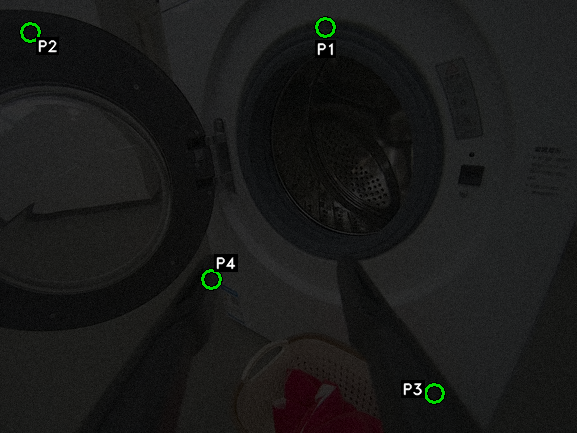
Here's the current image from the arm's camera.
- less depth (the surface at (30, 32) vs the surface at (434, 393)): surface at (434, 393)
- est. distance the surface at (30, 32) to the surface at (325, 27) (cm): 38.3
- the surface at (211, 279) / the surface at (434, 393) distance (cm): 6.9
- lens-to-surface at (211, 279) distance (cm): 9.6
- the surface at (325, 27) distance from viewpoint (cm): 40.1
